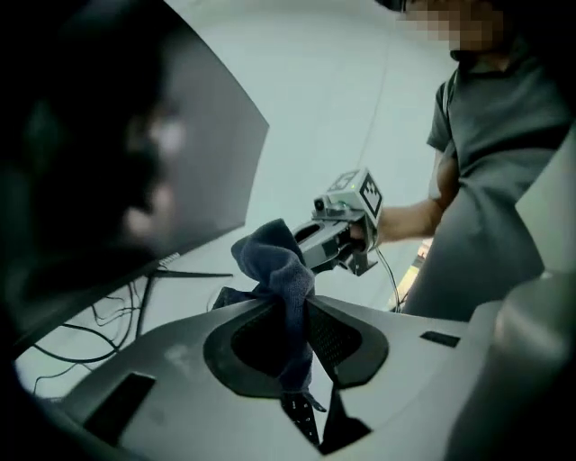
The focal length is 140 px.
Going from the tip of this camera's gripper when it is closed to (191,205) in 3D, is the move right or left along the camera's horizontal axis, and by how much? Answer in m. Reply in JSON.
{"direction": "left", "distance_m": 0.197}

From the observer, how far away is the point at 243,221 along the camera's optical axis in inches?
18.50

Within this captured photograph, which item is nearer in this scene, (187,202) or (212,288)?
(187,202)

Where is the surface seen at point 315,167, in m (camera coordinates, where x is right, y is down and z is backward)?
(0.148, -0.358, -0.738)

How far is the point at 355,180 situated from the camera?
172mm

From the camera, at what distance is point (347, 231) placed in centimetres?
16.9

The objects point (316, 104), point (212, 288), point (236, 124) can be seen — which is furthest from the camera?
point (316, 104)

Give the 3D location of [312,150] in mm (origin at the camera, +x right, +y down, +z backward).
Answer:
(132, -456, -714)

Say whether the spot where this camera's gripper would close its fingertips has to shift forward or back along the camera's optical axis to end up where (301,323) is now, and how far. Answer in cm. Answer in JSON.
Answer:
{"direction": "back", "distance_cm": 2.2}

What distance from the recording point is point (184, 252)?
238 mm

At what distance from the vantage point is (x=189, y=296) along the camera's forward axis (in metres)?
0.260

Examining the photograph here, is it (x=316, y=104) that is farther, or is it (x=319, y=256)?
(x=316, y=104)

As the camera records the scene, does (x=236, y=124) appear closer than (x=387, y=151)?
Yes

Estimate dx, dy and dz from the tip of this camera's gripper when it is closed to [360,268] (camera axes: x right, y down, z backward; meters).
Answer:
(0.109, 0.012, -0.096)

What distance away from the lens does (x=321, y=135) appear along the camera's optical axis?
68.6 cm

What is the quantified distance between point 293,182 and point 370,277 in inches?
31.72

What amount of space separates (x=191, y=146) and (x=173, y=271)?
1.012 ft

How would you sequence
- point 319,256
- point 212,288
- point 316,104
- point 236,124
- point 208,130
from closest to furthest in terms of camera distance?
1. point 319,256
2. point 208,130
3. point 236,124
4. point 212,288
5. point 316,104

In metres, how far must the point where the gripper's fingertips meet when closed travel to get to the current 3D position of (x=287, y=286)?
0.015

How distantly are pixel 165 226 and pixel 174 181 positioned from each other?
0.075m

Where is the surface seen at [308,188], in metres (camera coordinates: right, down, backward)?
(0.107, -0.240, -0.768)

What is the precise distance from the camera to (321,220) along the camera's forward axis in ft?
0.695

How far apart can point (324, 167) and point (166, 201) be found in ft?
2.480

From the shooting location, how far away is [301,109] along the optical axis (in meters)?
0.655

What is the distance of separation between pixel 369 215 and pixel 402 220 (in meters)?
0.116

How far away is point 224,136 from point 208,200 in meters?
0.142

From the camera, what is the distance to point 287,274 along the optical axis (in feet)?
0.350
